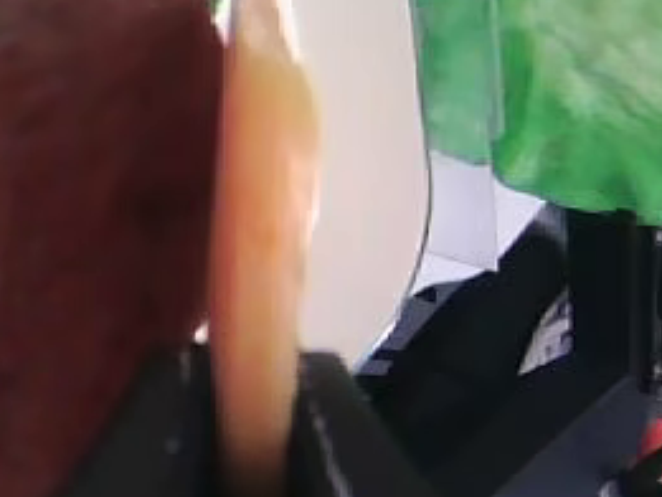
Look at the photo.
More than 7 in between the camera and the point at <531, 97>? yes
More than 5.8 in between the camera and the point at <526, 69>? yes
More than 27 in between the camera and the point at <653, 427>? no
